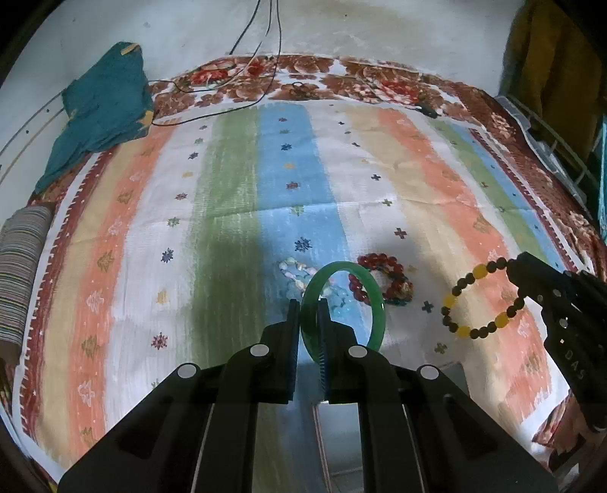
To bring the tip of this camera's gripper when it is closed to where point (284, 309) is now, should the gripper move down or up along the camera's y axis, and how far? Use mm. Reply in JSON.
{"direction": "down", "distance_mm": 32}

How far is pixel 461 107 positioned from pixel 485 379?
95.3cm

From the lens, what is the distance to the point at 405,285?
27.7cm

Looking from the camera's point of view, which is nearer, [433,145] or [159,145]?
[159,145]

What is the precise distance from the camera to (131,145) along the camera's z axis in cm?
43.3

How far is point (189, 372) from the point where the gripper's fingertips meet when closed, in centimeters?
7.8

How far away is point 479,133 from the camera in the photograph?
617 millimetres

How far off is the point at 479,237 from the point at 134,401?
1.844 feet

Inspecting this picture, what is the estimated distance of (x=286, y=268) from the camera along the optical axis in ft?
0.934

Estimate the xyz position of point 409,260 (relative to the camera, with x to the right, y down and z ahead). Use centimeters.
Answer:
(14.0, 1.4, 29.8)

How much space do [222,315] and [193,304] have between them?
0.040m

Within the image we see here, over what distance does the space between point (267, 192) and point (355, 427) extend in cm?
33.8

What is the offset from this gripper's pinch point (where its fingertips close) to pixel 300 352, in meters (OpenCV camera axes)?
(-0.007, 0.073, 0.099)

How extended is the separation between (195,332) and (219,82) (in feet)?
2.530

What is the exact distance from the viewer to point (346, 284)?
0.278 metres

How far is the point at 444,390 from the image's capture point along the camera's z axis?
53mm

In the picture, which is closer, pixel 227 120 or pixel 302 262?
pixel 302 262

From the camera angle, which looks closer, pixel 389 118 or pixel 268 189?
pixel 268 189

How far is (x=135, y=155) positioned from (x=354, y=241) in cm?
52.4

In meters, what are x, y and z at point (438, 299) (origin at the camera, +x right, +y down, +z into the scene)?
(0.172, 0.065, 0.267)

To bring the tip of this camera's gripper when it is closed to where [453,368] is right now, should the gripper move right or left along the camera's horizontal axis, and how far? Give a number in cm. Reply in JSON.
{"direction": "right", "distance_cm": 13.9}

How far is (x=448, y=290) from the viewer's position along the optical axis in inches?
10.86

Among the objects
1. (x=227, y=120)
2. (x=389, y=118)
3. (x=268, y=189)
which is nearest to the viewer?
(x=268, y=189)

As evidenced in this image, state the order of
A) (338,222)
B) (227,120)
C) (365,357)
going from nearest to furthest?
(365,357), (338,222), (227,120)

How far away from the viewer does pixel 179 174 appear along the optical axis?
0.368m

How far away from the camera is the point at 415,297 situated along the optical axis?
0.269 m

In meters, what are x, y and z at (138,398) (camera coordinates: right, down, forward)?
(-0.190, 0.167, 0.170)
